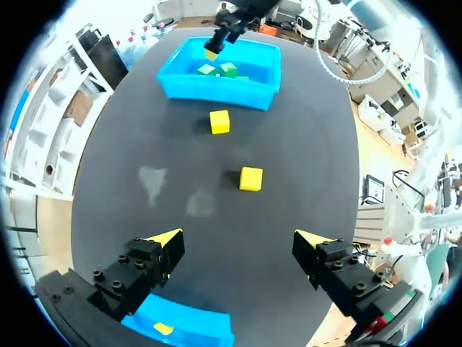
Q: For grasp planning: is the width of the yellow cube at (250, 175) more than 5cm?
a) No
b) Yes
A: a) No
Q: Which direction on screen, down or up, brings the yellow cube at (250, 175) to the green cube at (228, 70)?
a) up
b) down
A: a) up
